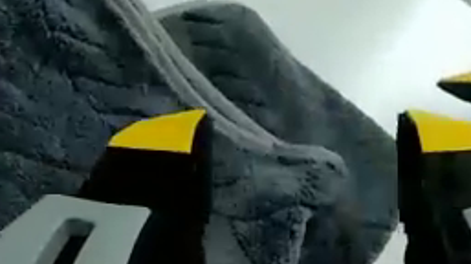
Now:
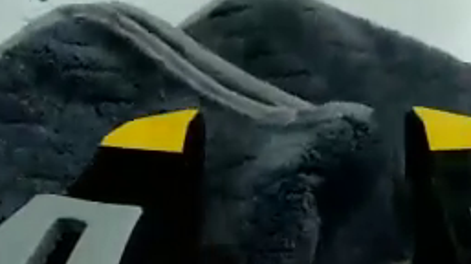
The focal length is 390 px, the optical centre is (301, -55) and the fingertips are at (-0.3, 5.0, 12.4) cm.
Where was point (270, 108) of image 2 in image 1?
[244, 133]
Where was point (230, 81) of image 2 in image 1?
[205, 93]
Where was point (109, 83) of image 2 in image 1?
[93, 59]
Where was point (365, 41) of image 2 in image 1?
[314, 91]
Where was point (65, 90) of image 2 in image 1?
[44, 51]
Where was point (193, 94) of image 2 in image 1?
[172, 96]
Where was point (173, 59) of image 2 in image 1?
[159, 54]
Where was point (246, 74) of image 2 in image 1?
[216, 90]
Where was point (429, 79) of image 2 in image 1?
[360, 144]
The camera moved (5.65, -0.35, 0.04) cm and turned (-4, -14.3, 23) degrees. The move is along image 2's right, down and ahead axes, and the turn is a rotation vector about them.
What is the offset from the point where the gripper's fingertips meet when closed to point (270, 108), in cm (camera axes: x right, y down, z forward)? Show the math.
Same point in image 1: (244, 133)
Lens distortion: large, but it has little effect on this depth
Without the rotation = (244, 133) rotated by (4, 14.3, -23) degrees = (411, 92)
Disparity in x = 411 - 270 = 141 px
Pixels from centre = 411 - 301 = 110 px
Depth = (focal length * move right - pixels from centre * move ahead) / disparity = (390 * 5.65 - 110 * 0.04) / 141 = (2203.5 - 4.4) / 141 = 2199.1 / 141 = 15.6 cm
Right of the camera ~ -1.3 cm
Down from the camera ~ 7.0 cm
Offset = (right, down, depth) - fingertips = (-1.3, 7.0, 15.6) - (-0.3, 5.0, 12.4) = (-1.0, 2.0, 3.2) cm
Between the fingers? no
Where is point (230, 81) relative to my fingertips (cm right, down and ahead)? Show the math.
Same point in image 1: (205, 93)
Lens distortion: large, but it has little effect on this depth
Without the rotation = (205, 93) rotated by (4, 14.3, -23) degrees = (360, 67)
Disparity in x = 360 - 230 = 130 px
Pixels from centre = 360 - 301 = 59 px
Depth = (focal length * move right - pixels from centre * move ahead) / disparity = (390 * 5.65 - 59 * 0.04) / 130 = (2203.5 - 2.36) / 130 = 2201.14 / 130 = 16.9 cm
Right of the camera ~ -3.3 cm
Down from the camera ~ 6.2 cm
Offset = (right, down, depth) - fingertips = (-3.3, 6.2, 16.9) - (-0.3, 5.0, 12.4) = (-3.0, 1.2, 4.5) cm
Between the fingers? no
